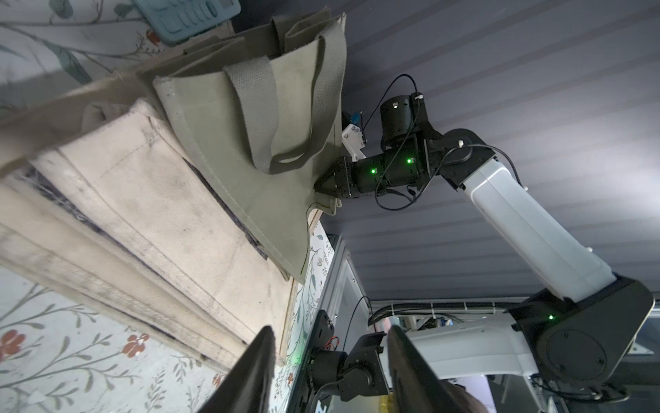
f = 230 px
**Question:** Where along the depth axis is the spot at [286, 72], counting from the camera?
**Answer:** 25.0 centimetres

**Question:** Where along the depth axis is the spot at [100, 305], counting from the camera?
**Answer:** 18.7 centimetres

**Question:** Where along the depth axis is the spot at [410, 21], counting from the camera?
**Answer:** 38.0 centimetres

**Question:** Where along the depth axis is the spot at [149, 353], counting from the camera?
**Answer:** 21.5 centimetres

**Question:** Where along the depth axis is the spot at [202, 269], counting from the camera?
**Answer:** 22.3 centimetres

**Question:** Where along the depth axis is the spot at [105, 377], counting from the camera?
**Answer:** 18.7 centimetres

